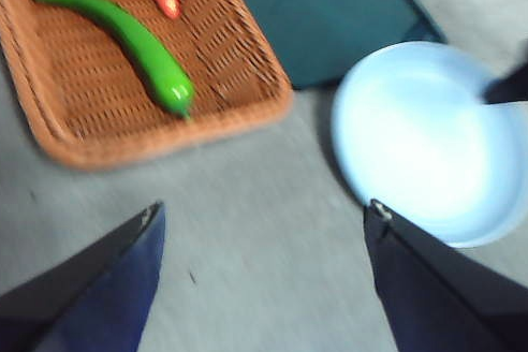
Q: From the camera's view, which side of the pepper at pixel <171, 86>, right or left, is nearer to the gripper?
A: right
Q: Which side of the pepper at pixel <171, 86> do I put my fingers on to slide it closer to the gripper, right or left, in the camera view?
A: left
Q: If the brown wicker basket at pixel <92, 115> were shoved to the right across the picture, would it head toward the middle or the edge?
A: the middle
